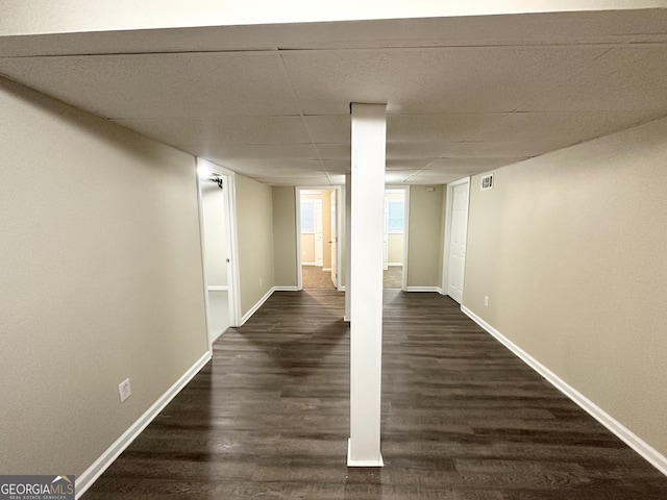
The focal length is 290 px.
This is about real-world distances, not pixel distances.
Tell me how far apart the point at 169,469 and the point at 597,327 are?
2992 mm

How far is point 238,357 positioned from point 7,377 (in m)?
2.01

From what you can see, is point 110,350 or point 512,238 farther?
point 512,238

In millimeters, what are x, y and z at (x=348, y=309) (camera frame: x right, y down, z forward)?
(205, 811, 3982)

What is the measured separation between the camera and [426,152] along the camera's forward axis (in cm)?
265

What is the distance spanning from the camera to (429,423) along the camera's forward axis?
83.7 inches

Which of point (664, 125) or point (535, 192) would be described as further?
point (535, 192)

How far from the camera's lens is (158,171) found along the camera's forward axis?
2246 millimetres

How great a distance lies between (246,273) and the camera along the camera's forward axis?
4.27 m

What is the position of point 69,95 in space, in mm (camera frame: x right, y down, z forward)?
(-1226, -718, 1365)

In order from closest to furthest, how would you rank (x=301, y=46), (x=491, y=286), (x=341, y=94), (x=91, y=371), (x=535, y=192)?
(x=301, y=46), (x=341, y=94), (x=91, y=371), (x=535, y=192), (x=491, y=286)

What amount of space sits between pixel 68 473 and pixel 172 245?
1490 millimetres

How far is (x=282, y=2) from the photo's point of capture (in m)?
0.88

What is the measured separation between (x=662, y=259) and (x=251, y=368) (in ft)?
10.4

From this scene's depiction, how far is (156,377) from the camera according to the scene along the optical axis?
2227 millimetres

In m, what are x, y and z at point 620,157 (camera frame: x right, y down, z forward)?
(1.92, -0.62, 1.96)

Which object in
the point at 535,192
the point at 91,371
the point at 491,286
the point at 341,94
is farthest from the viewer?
the point at 491,286

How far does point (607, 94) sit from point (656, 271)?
44.5 inches

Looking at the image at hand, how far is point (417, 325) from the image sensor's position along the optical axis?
4027 millimetres

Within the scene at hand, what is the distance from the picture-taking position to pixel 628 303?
6.21ft

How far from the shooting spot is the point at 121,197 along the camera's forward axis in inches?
73.3

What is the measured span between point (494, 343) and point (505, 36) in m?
3.36

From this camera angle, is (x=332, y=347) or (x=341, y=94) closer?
(x=341, y=94)
